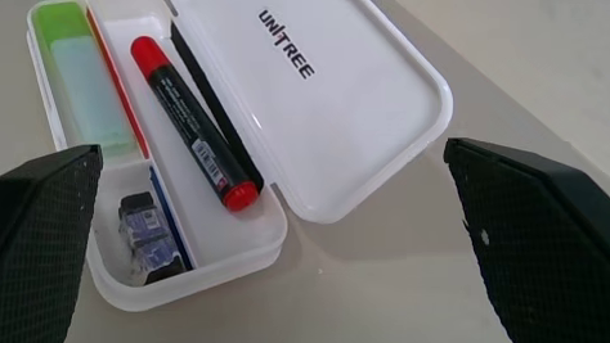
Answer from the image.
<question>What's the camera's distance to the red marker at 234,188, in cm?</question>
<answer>Looks like 23.6 centimetres.</answer>
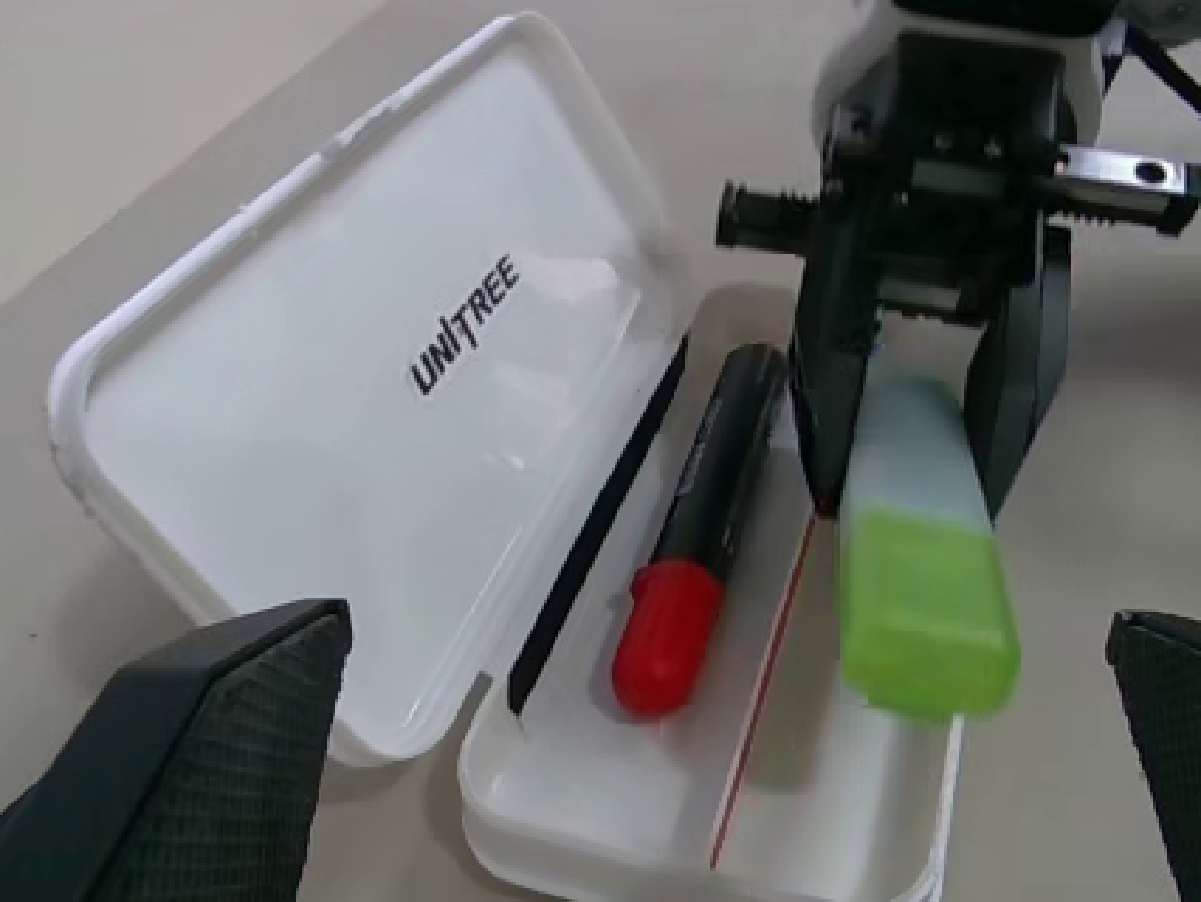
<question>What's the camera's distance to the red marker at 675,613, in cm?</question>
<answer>Looks like 23.2 centimetres.</answer>
